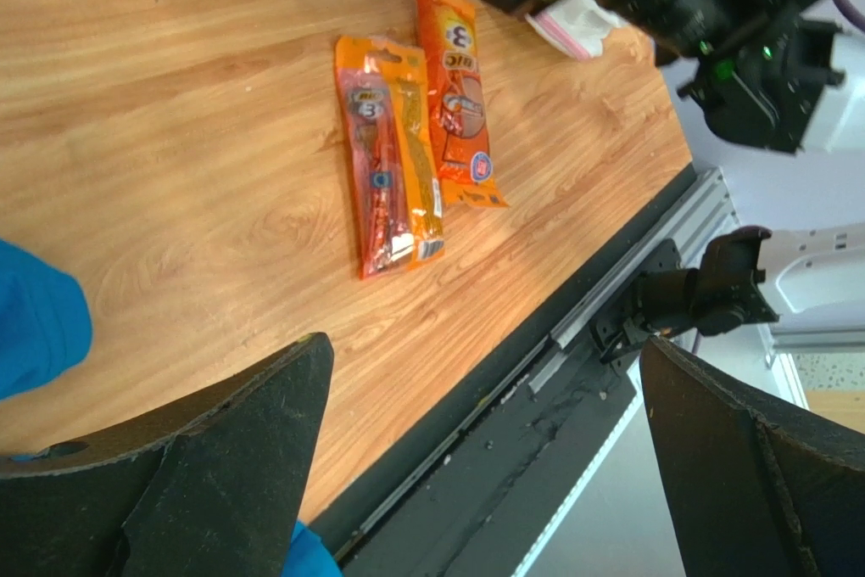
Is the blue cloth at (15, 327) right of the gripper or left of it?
Left.
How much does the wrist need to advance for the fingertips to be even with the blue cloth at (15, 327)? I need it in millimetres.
Approx. 50 mm.
